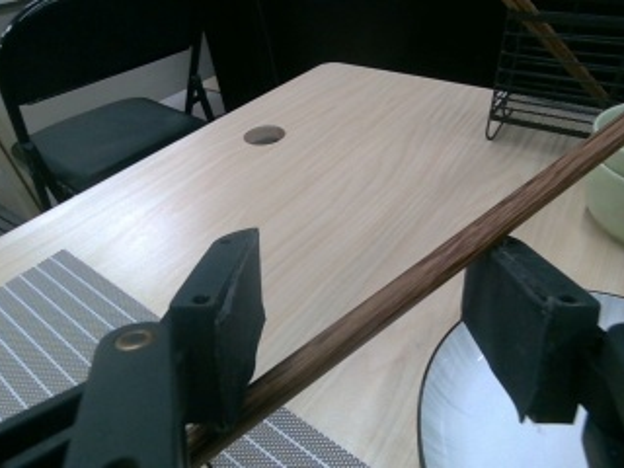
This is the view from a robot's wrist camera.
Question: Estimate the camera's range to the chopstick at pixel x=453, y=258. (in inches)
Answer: 3.3 inches.

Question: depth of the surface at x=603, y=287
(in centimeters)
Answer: 29.0 centimeters.

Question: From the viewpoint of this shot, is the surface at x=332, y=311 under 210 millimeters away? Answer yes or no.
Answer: No.

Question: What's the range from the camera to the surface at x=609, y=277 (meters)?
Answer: 0.295 meters.

